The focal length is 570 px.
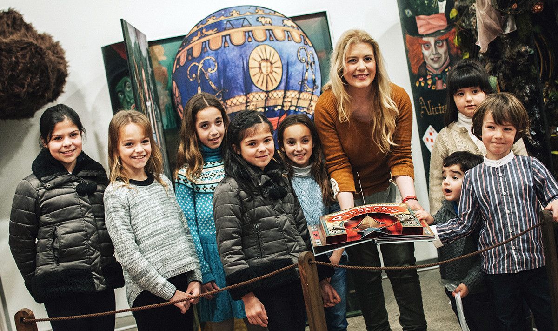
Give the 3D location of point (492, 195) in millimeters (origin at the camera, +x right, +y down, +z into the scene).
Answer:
(1041, 145, 2797)

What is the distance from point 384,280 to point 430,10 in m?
2.22

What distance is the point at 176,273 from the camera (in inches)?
116

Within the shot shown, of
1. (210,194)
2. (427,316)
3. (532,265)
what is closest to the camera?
(532,265)

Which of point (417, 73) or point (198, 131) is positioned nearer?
point (198, 131)

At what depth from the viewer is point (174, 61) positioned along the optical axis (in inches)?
168

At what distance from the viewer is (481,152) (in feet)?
10.7

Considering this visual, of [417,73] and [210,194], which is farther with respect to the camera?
[417,73]

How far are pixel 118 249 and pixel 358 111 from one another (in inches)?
59.3

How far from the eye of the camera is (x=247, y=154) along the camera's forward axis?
2.92 meters

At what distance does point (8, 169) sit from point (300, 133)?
8.67 feet

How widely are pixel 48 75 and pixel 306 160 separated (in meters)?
1.98

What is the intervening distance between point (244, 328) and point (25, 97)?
7.18ft

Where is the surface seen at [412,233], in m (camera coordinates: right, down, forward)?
(0.61, 0.31, 2.61)

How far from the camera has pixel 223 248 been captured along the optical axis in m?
2.71

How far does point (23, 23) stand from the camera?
402 cm

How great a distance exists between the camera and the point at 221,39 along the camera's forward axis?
4.07m

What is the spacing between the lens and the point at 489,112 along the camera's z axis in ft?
9.21

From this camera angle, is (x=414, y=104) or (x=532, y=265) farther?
(x=414, y=104)

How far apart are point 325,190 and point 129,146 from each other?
1102 mm

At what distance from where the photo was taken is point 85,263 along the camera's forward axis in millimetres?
2990

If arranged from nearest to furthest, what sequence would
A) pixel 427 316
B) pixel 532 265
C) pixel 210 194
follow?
pixel 532 265 → pixel 210 194 → pixel 427 316

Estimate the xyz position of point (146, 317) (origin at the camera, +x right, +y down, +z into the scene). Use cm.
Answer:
(-68, 77, 291)
